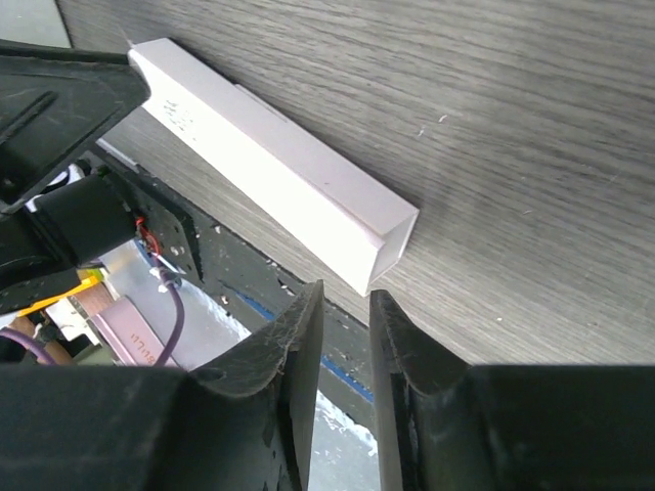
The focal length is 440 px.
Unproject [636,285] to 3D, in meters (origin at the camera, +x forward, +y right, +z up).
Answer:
(0.114, 0.083, -0.011)

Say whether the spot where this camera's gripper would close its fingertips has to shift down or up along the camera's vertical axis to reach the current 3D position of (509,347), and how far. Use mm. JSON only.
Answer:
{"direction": "down", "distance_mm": 21}

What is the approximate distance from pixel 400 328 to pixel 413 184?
67 millimetres

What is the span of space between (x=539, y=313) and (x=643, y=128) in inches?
2.72

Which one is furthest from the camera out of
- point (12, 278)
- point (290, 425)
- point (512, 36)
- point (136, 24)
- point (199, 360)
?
point (199, 360)

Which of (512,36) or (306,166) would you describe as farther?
(306,166)

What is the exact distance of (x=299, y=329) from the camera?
0.10 metres

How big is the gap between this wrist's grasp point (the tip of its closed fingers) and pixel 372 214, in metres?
0.03

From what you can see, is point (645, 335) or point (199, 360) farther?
point (199, 360)

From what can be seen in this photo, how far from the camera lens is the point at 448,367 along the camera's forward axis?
0.08 metres

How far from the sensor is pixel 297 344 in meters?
0.09

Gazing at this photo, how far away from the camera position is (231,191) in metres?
0.26

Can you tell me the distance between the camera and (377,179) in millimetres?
167

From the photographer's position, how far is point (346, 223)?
14.8cm

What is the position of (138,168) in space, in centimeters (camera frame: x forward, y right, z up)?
(35.1, -14.6, 6.0)

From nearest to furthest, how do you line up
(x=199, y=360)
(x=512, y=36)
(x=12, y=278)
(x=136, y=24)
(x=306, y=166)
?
(x=512, y=36)
(x=306, y=166)
(x=136, y=24)
(x=12, y=278)
(x=199, y=360)

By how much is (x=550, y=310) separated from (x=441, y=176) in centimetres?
5.6

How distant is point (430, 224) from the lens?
158mm

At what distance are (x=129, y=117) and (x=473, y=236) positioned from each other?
263 millimetres

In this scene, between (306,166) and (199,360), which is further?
(199,360)

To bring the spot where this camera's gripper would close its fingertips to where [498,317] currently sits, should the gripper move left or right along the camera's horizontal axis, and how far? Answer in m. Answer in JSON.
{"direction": "right", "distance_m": 0.057}

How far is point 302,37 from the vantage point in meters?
0.15

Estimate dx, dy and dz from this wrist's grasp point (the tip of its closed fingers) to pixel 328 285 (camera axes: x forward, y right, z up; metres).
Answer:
(0.087, -0.005, -0.004)

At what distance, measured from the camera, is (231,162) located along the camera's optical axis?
0.19 meters

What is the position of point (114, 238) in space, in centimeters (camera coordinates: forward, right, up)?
(36.8, -17.3, 0.5)

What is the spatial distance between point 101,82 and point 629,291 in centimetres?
21.6

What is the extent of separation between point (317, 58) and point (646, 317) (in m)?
0.13
